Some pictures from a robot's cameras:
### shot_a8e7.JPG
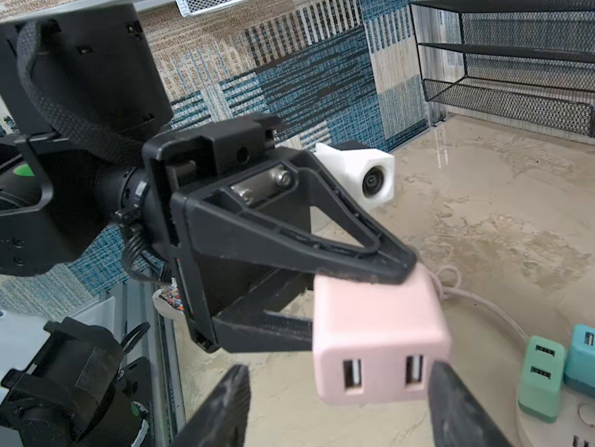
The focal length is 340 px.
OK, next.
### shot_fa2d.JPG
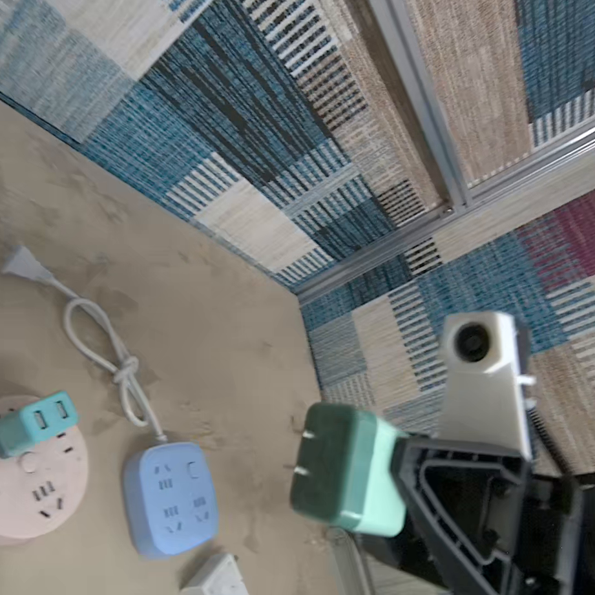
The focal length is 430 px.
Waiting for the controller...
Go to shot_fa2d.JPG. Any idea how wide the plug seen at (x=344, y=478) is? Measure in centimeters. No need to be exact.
4
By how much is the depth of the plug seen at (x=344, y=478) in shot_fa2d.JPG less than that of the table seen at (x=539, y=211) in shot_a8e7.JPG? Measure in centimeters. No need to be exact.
32
